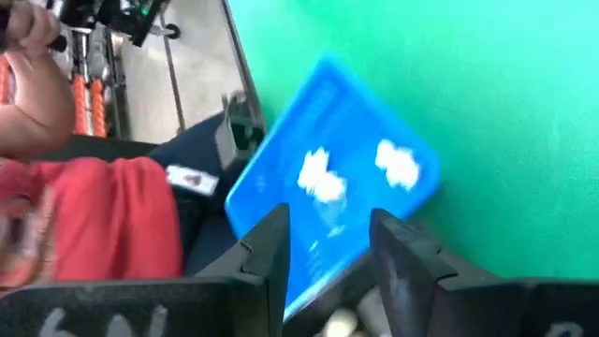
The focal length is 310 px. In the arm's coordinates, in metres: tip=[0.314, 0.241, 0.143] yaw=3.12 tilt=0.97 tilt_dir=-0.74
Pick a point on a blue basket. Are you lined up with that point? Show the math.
Blue basket: at (328, 187)
Spot straight below the gripper: (473, 228)
Error right in the image ≈ -0.093 m
Error up in the image ≈ 0.034 m
Image right, in the arm's axes = (cos(yaw), sin(yaw)) = (cos(3.12), sin(3.12)) = (-1.000, 0.022)
Image up, in the arm's axes = (-sin(yaw), cos(yaw)) = (-0.022, -1.000)
Move = error right × image right + error up × image up = -0.093 × (-1.000, 0.022) + 0.034 × (-0.022, -1.000) = (0.092, -0.036) m
Target = tip + move = (0.314, 0.241) + (0.092, -0.036) = (0.406, 0.205) m
Length of the move = √(0.092² + (-0.036)²) = 0.099 m
Lined up (within 0.02 m)? 0.099 ≥ 0.02, so no
